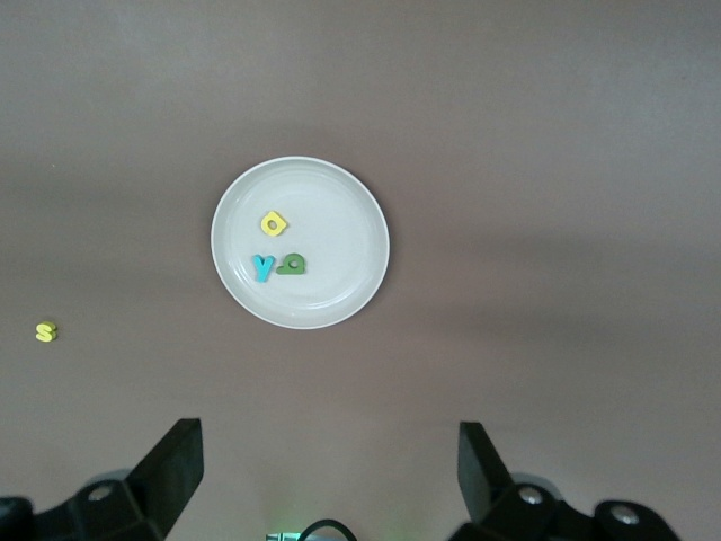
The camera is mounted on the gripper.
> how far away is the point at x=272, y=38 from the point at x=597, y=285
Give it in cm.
approx. 45.6 centimetres
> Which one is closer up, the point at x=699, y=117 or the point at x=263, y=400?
the point at x=699, y=117
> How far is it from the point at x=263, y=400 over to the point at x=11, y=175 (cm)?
approx. 39.9 centimetres
